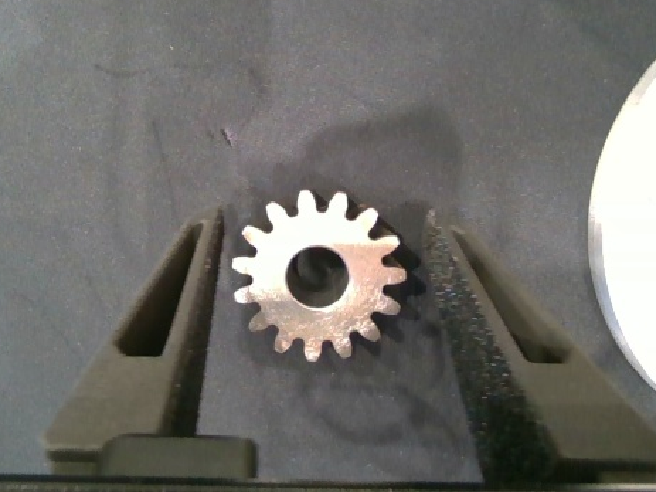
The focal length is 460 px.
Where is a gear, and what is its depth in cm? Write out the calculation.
Position in the image: (320, 241)
Endpoints: (301, 337), (340, 194)
Size in pixels = √((340 − 301)² + (337 − 194)²) = 148 px
Actual size ≈ 3.8 cm
Distance from the camera = focal length × actual size ÷ size in pixels = 460 × 3.8 ÷ 148 = 11.8 cm
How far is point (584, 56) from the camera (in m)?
0.122
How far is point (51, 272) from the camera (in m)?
0.139
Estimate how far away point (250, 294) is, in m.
0.120
